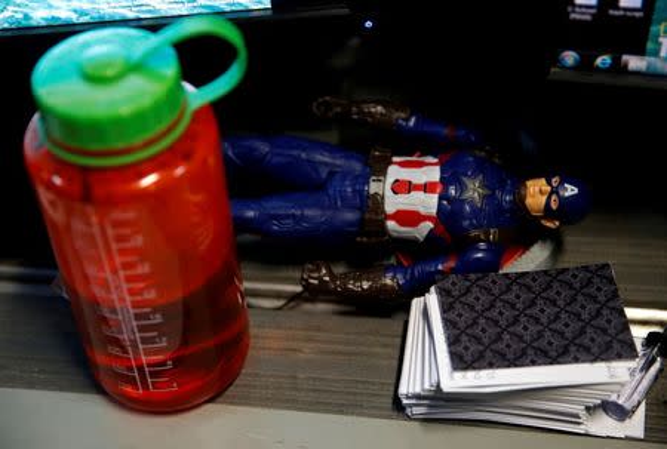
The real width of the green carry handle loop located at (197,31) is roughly 4 centimetres.
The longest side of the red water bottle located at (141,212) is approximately 20 centimetres.
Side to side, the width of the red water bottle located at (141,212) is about 9 centimetres.
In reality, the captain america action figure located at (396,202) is 12 centimetres wide.
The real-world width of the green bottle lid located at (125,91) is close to 7 centimetres.
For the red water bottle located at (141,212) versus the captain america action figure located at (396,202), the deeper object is the captain america action figure.
